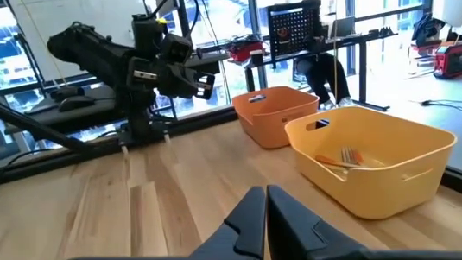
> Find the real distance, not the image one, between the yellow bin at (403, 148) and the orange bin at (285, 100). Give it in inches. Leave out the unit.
13.5
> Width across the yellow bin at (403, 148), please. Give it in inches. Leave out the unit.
8.2
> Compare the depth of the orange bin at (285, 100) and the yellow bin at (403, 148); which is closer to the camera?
yellow bin
